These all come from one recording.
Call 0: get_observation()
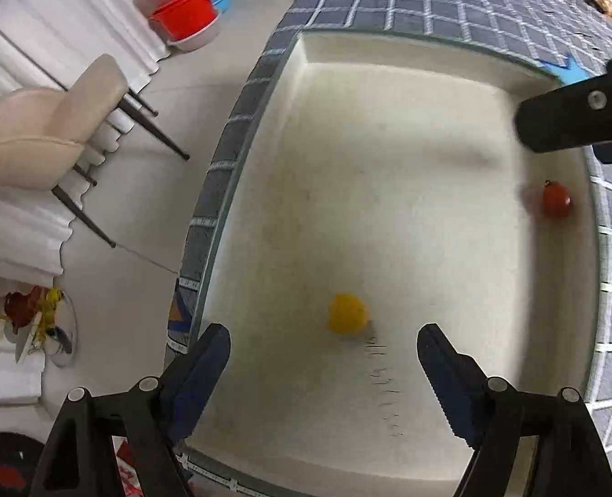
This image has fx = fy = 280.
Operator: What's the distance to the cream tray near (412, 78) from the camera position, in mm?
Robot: 167
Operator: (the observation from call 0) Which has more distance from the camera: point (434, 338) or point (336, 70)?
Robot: point (336, 70)
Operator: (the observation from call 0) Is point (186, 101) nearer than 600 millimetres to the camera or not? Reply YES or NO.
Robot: NO.
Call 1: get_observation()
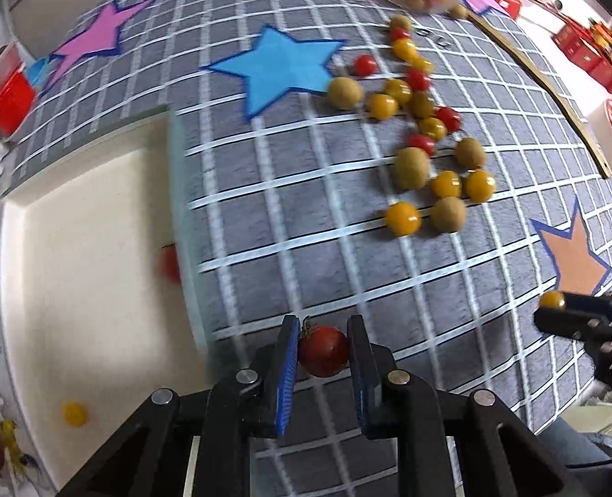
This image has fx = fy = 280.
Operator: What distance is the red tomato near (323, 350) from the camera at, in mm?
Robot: 105
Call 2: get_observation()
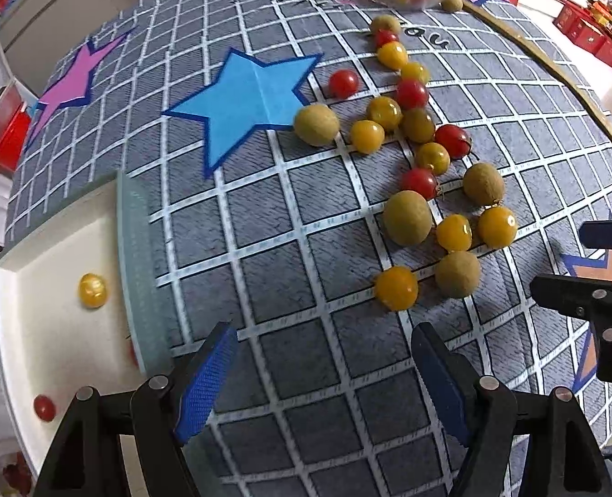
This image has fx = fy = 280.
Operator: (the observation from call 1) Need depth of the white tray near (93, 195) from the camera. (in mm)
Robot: 168
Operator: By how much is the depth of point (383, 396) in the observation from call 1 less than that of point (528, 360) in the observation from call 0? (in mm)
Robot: 39
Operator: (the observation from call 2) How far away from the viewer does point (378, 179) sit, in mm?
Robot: 151
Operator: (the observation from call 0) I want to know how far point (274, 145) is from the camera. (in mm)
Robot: 170
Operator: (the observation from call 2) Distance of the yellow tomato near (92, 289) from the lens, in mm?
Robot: 132
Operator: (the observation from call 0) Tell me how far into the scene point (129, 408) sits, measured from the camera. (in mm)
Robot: 58
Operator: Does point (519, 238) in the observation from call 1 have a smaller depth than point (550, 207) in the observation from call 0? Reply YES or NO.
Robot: NO.
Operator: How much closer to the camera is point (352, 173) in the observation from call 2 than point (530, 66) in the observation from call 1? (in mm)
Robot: 61
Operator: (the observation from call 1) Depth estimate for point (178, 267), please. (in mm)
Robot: 144
